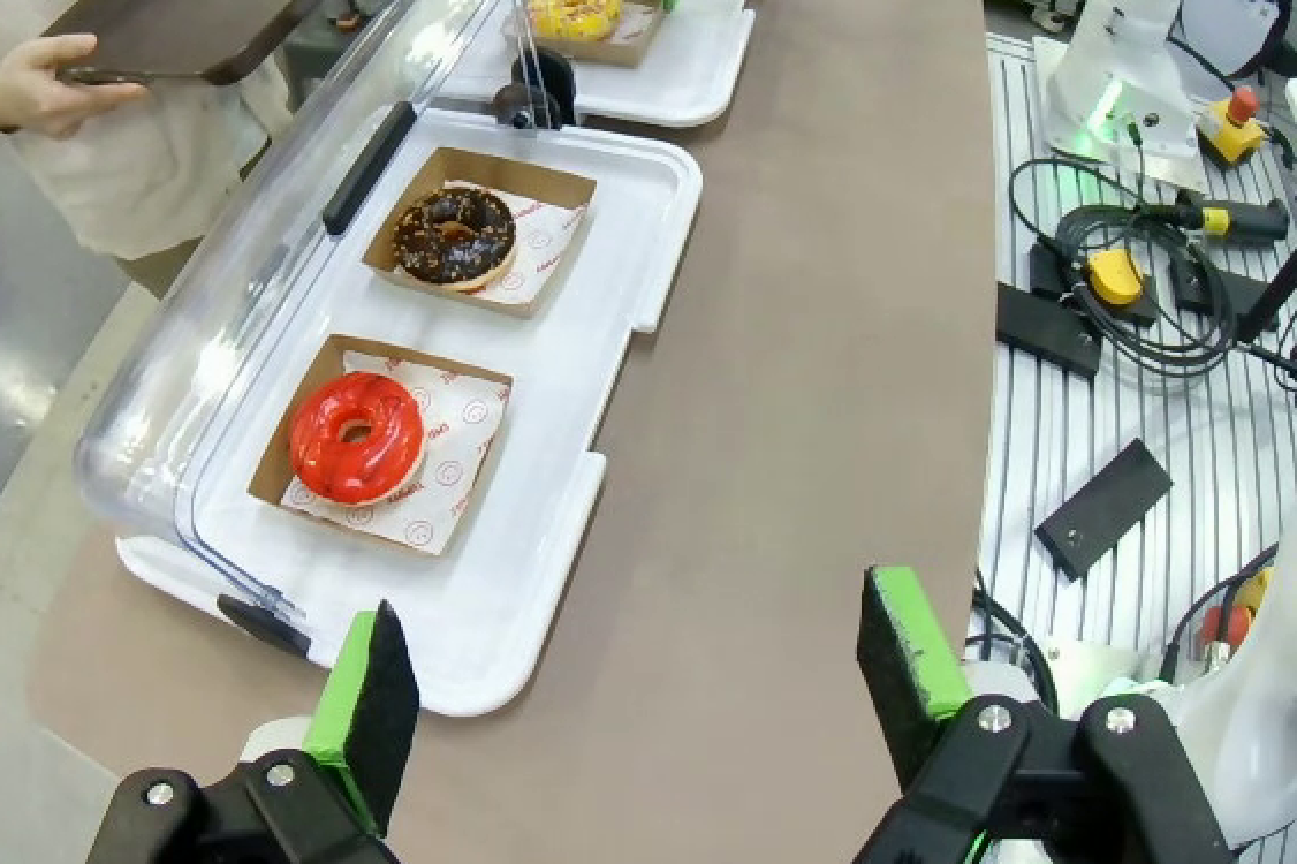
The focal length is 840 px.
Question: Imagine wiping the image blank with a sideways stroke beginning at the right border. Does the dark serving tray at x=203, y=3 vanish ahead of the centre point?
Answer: no

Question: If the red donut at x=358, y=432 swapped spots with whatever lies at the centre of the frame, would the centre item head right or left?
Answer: left

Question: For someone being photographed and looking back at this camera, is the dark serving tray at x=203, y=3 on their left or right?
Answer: right

